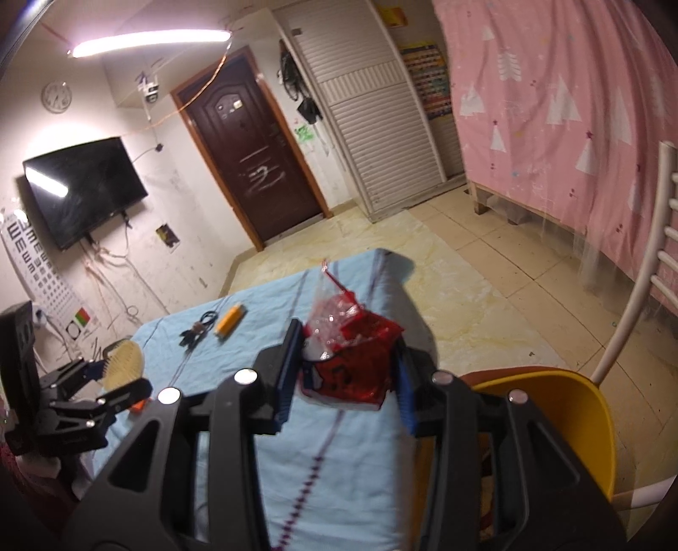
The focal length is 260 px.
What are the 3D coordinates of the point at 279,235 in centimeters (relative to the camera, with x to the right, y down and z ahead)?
(-70.0, -34.4, 277.2)

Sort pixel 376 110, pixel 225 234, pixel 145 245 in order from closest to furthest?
pixel 145 245 < pixel 376 110 < pixel 225 234

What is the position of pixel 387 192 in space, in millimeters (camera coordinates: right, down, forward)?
(358, -610, 2064)

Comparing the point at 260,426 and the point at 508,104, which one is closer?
the point at 260,426

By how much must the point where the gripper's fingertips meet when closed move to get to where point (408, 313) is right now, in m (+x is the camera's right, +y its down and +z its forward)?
(0.073, 0.017, 0.160)

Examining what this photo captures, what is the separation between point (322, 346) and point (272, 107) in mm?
2605

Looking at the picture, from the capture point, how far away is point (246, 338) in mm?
287

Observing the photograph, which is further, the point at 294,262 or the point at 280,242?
the point at 280,242

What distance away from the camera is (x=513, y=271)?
1.12 m

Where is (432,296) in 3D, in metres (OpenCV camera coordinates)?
(0.446, 0.146, 1.245)

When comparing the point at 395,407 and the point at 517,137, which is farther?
the point at 517,137

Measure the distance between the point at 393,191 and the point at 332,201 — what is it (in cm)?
80.2

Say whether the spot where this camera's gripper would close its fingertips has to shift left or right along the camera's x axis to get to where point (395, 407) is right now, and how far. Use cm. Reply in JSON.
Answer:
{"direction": "right", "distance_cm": 3.5}

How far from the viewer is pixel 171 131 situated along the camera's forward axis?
195.1 cm

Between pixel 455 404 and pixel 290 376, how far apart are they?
0.190 ft

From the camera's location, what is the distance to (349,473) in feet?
0.42

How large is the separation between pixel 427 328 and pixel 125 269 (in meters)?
1.60

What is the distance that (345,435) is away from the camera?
15.1 cm

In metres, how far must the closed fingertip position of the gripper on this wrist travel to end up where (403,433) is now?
0.09

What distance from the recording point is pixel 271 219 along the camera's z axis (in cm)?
267.8

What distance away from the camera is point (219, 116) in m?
2.10

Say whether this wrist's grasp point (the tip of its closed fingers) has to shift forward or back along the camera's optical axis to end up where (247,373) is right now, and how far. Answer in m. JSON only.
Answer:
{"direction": "back", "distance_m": 0.050}

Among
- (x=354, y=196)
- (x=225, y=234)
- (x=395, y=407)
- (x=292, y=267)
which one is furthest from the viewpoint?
(x=225, y=234)

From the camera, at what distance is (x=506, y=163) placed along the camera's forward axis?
3.602 ft

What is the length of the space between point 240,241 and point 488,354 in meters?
2.55

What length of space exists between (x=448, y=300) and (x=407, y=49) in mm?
1951

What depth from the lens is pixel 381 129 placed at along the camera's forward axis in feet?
5.91
